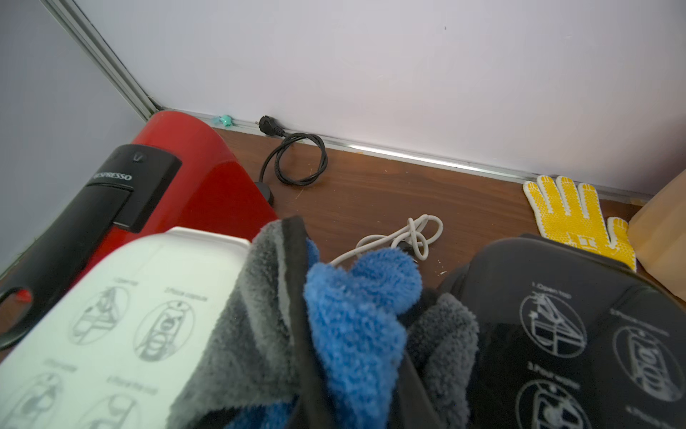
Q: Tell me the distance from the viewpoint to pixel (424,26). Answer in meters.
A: Approx. 0.318 m.
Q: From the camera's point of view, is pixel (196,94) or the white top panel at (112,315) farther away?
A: Pixel (196,94).
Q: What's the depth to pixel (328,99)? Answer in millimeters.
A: Approx. 450 mm.
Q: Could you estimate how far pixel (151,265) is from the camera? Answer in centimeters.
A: Approx. 12.1 cm.
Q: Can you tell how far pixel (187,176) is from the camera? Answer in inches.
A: Approx. 8.9 in.
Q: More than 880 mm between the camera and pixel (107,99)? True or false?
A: False.
